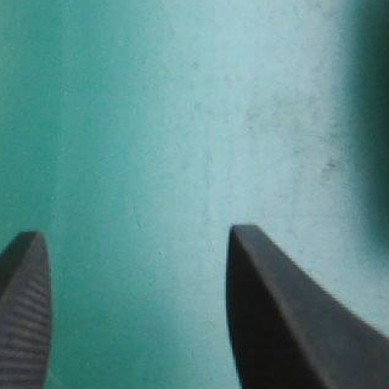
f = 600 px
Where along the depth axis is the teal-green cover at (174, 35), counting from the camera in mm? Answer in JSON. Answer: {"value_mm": 306}
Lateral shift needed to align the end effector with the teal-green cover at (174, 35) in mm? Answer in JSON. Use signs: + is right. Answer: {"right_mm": 22}
